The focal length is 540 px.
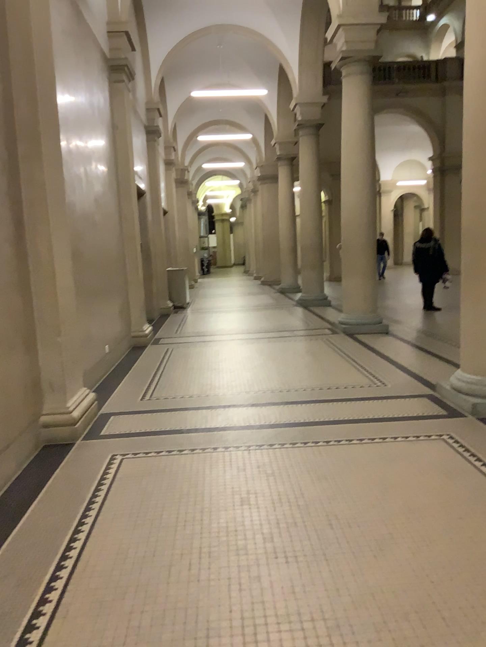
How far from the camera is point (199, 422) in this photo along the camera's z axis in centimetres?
437

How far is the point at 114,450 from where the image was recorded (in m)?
3.84

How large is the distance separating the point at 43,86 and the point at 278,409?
3.14 metres

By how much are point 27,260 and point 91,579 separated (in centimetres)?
230

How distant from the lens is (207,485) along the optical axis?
320cm

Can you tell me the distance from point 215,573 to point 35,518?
1147 millimetres

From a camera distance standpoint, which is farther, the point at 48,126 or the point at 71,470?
the point at 48,126

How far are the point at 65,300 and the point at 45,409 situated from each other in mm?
847

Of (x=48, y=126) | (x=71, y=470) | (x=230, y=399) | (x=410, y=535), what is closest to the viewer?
(x=410, y=535)

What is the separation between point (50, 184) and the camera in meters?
4.02

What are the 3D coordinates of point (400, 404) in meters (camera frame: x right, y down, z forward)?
(1.34, 0.75, 4.57)

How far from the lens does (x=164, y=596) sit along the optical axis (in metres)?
2.19

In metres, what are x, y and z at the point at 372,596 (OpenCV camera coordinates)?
(0.51, 1.11, 2.12)

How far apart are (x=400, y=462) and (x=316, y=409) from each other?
123 centimetres

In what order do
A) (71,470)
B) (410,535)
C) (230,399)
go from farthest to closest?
(230,399), (71,470), (410,535)

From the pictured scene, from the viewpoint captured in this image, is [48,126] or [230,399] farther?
[230,399]

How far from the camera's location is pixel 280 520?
2.75 m

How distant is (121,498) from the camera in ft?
10.1

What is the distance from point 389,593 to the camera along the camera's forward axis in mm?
2135

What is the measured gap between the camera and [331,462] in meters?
3.46

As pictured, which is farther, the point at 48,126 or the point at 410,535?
the point at 48,126

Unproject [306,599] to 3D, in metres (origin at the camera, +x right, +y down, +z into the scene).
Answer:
(0.25, 1.12, 2.13)

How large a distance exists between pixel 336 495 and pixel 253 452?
2.71 feet
